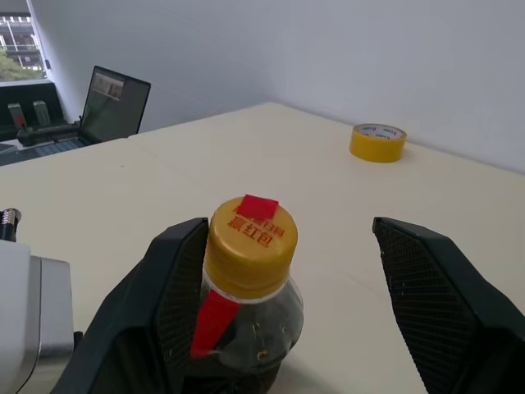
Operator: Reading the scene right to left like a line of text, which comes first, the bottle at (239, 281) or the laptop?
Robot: The bottle.
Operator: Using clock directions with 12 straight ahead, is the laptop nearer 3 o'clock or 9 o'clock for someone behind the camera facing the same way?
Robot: 9 o'clock.
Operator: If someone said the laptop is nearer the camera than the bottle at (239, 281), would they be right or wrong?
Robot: Wrong.
